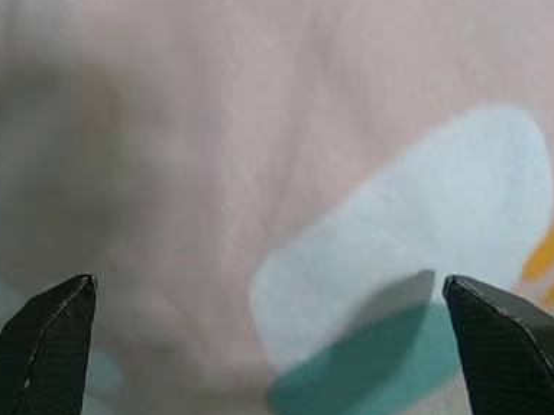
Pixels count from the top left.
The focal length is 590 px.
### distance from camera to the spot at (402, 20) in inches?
4.3 inches

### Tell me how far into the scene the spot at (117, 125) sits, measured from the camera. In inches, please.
4.3 inches

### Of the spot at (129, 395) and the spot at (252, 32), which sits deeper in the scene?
the spot at (129, 395)

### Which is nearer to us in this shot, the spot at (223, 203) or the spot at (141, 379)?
the spot at (223, 203)

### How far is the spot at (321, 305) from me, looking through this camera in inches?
5.1 inches

